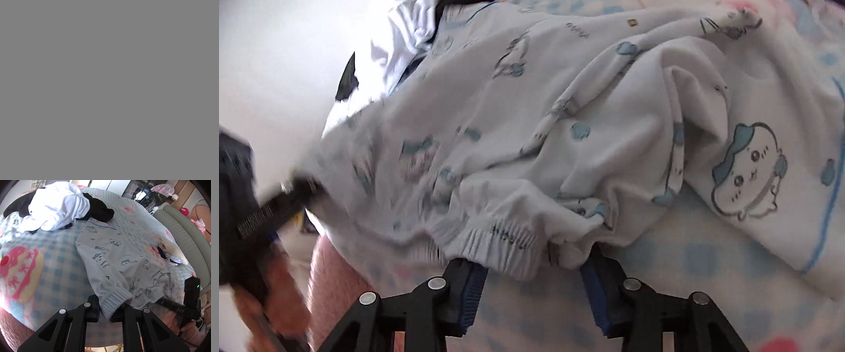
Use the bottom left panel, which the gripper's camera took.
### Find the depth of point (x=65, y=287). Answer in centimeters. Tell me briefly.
Around 13.3 centimetres.

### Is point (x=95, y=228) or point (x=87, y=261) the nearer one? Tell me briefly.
Pretty sure it's point (x=87, y=261).

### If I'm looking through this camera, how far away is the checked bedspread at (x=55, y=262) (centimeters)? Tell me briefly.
I'd estimate 14.2 centimetres.

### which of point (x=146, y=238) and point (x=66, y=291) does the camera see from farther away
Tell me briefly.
Point (x=146, y=238) sits farther back.

